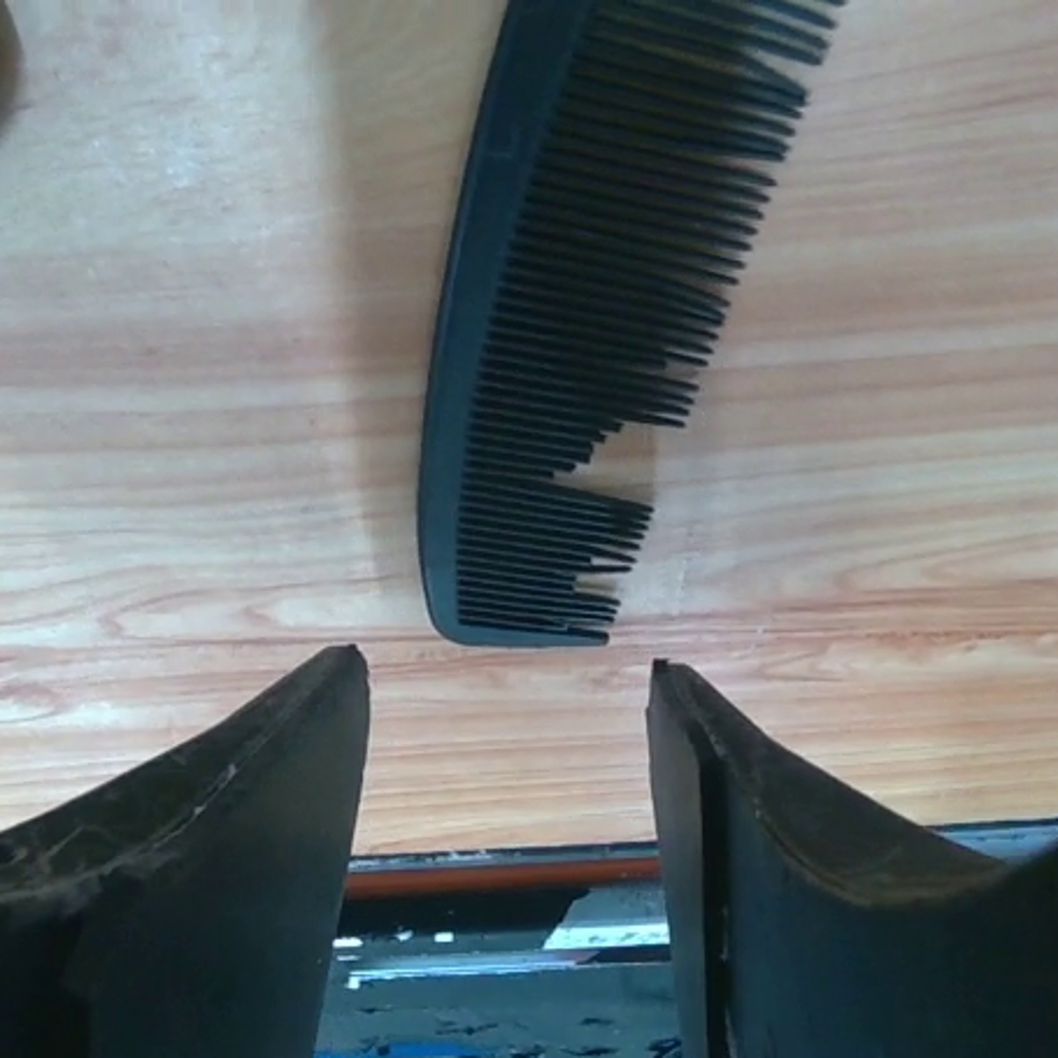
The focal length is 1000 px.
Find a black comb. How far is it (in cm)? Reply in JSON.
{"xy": [638, 110], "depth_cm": 11.3}
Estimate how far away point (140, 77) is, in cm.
10.9
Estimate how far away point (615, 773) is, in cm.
19.7
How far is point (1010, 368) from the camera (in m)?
0.137
